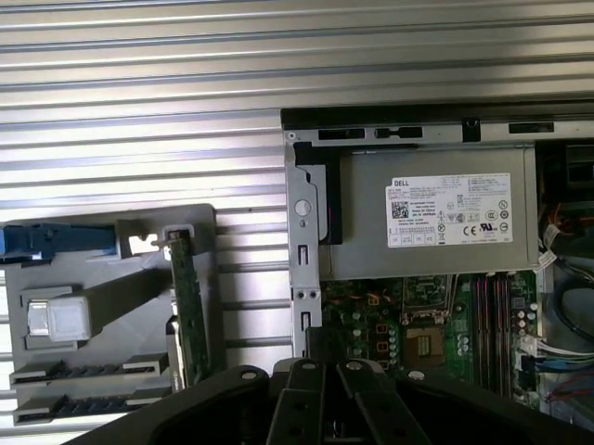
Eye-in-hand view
Range to the point at (378, 55) (cm)? No need to be exact.

37

Camera distance of the point at (36, 332) (cm)? No need to be exact.

36

Is the point at (471, 117) at a shallower depth than the point at (216, 331)? Yes or no?

Yes

Is the separation between the point at (548, 236) and the camera under 77 centimetres? Yes or no?

Yes

How far does the camera sit from the point at (157, 118) (cm)? No need to be exact.

37

